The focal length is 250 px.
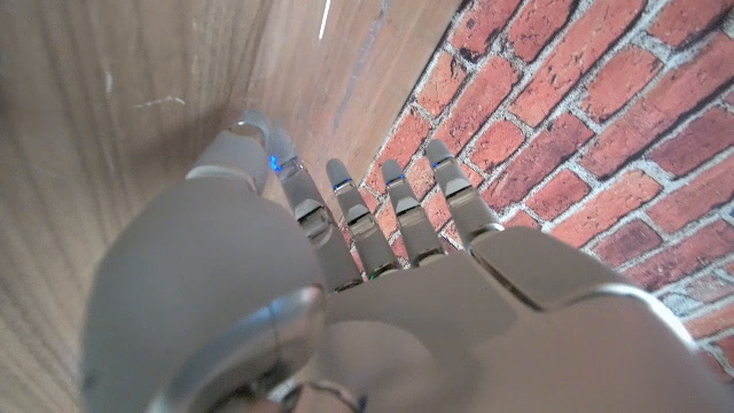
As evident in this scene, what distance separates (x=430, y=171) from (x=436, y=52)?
0.19m

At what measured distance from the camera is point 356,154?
407mm

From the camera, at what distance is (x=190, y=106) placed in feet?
0.38

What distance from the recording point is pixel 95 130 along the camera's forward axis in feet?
0.29

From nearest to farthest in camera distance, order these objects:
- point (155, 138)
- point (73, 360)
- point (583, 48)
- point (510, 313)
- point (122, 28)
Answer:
1. point (510, 313)
2. point (122, 28)
3. point (155, 138)
4. point (73, 360)
5. point (583, 48)

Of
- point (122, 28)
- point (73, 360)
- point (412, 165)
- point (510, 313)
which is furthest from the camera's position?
point (412, 165)

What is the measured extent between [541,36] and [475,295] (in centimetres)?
47.4

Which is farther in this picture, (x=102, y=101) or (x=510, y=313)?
(x=102, y=101)

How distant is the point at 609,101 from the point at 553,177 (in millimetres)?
119

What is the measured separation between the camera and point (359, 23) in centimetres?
19.1

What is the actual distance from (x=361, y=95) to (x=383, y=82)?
0.176 feet

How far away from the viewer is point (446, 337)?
0.06m

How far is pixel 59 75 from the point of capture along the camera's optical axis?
7.4cm

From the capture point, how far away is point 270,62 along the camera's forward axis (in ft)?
0.46

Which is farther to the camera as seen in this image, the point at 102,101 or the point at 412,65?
the point at 412,65

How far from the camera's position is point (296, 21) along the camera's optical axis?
0.14m

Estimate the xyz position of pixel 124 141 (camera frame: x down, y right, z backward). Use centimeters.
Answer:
(-2.6, -9.3, -10.0)

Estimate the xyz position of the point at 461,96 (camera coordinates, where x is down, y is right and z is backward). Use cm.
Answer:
(-18.6, 17.4, -44.5)

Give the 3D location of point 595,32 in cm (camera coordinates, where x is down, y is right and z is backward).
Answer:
(-23.0, 32.5, -35.4)

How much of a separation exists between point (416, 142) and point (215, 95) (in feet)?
1.42

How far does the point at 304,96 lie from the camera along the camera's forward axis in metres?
0.19

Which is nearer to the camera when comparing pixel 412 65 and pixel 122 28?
pixel 122 28

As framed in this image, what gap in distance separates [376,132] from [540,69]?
26.5 cm
